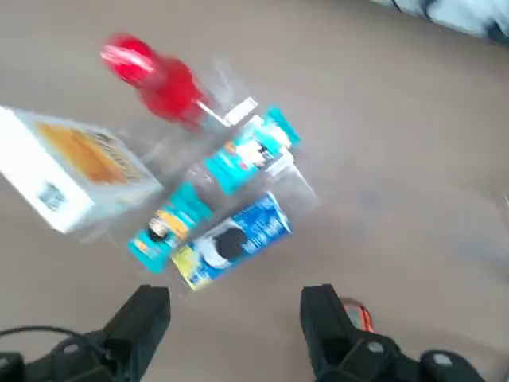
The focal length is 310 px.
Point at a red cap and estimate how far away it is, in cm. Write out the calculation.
Position in the image: (126, 55)
Edge pixels: (115, 73), (143, 42)
Size in the image = √((143 − 115)² + (73 − 42)²) = 42 px
Real size ≈ 2.7 cm
Depth = focal length × real size ÷ size in the image = 310 × 2.7 ÷ 42 = 19.9 cm
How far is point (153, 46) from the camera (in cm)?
51.1
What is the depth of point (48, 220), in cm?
23.0
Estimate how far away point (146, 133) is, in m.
0.526
